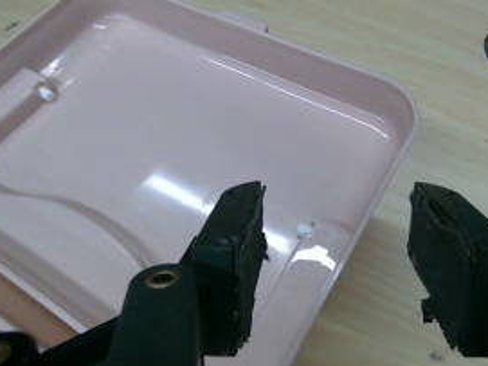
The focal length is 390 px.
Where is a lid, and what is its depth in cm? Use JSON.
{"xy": [143, 103], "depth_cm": 21.6}
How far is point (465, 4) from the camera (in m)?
0.317
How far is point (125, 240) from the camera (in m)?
0.181
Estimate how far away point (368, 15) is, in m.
0.326
